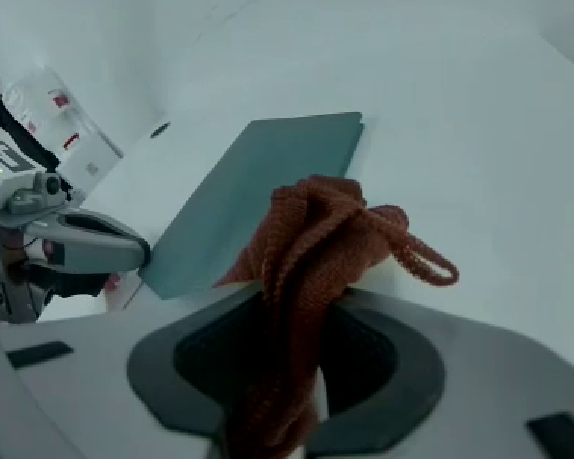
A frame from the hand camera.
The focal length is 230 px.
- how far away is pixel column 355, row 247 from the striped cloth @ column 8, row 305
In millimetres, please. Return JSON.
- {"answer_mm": null}
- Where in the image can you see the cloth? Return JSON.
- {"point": [312, 240]}
